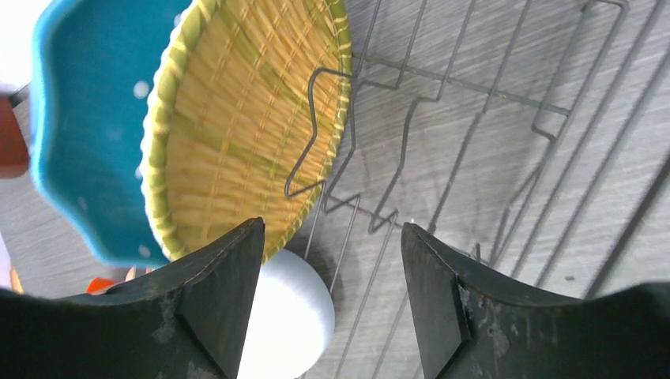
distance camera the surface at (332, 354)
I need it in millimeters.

around 333 millimeters

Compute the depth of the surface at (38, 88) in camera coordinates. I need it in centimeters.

around 12 centimeters

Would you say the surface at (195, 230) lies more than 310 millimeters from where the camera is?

no

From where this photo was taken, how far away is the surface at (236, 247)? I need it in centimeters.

around 11 centimeters

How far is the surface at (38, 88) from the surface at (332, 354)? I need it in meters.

around 0.31 meters

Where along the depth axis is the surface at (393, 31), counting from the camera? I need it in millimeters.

around 254 millimeters

